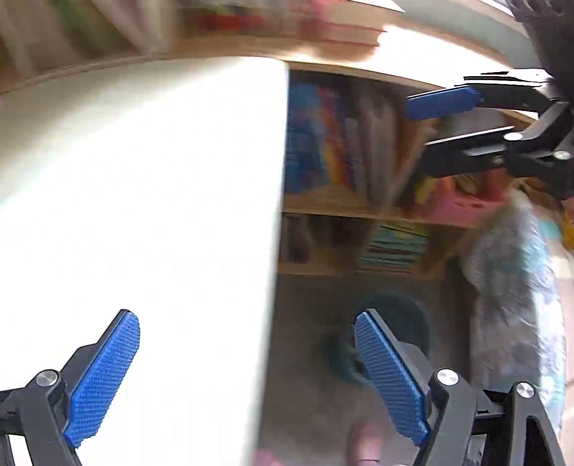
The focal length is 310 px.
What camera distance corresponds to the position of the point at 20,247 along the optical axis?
18.4cm

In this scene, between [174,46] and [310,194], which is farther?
[310,194]

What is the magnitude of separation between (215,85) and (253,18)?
169mm

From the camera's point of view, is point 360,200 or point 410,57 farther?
point 360,200

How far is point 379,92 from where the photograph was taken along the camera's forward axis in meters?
0.455

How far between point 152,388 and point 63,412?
0.109 meters

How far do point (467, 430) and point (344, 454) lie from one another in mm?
917

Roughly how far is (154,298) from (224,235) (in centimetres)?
6.4

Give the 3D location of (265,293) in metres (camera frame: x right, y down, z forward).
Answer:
(-0.013, 0.038, 0.190)

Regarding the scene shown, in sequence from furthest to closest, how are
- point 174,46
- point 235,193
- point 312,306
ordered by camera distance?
1. point 312,306
2. point 174,46
3. point 235,193

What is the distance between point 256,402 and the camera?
0.156 metres

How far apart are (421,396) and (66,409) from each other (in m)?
0.095

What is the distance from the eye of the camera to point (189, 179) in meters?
0.229

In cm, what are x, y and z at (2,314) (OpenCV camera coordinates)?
(-21.7, 6.3, 15.4)

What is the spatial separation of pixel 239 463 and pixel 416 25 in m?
0.722

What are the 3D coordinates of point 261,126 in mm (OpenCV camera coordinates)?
(-22, -96, 265)

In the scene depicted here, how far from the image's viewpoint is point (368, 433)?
2.441 feet

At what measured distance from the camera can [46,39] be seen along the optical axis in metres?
0.282

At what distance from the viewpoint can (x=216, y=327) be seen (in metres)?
0.174

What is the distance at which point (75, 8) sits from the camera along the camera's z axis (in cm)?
25.6

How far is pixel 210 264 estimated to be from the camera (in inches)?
7.68

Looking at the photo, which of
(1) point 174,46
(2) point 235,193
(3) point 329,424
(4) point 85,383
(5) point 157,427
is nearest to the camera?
(4) point 85,383
